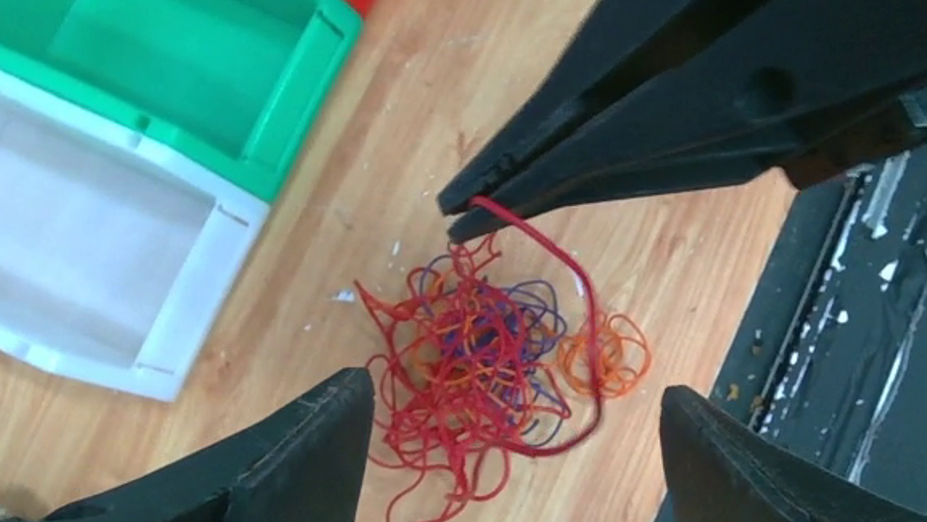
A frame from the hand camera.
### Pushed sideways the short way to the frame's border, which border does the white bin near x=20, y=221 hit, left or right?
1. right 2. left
2

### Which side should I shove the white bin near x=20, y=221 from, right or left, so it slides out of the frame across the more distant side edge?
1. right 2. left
2

